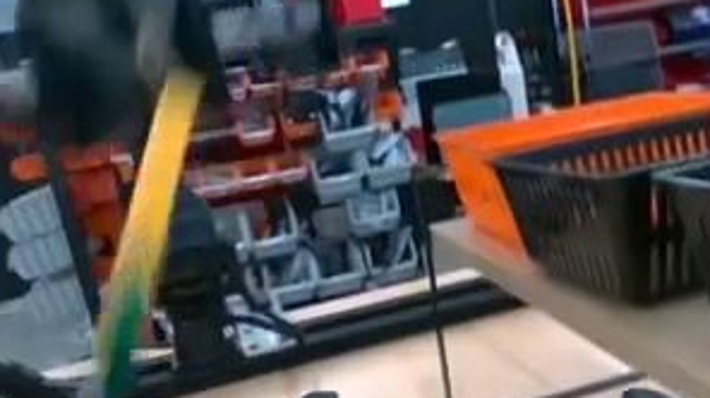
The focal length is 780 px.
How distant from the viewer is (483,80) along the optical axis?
2.392 m

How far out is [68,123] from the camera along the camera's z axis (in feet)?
1.032

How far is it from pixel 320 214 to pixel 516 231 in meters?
2.033

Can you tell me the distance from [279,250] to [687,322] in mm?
2107

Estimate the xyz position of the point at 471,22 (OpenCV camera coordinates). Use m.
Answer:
(0.746, -1.103, 5.058)

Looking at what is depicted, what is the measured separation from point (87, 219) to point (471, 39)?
3.102 m

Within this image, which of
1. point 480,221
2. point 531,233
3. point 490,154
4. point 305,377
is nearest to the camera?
point 531,233

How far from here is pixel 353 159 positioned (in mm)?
2348

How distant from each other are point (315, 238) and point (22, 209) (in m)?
1.028

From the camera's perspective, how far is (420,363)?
663mm

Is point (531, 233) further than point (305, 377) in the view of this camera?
No

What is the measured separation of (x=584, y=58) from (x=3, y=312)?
11.145ft

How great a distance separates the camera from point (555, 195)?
1.008 feet

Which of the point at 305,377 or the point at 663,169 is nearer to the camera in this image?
the point at 663,169

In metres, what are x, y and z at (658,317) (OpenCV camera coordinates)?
(0.110, 0.043, 0.273)

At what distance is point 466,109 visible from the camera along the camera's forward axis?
7.715 feet

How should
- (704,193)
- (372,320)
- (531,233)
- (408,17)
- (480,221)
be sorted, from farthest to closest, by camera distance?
(408,17), (372,320), (480,221), (531,233), (704,193)

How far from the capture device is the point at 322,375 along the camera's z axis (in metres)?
0.681

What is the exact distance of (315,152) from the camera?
2352 millimetres

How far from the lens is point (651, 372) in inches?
9.82

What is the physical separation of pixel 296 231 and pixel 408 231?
0.346 meters

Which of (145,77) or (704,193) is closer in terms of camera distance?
(704,193)

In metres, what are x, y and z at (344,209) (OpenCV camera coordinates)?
(-0.030, 0.038, 2.386)
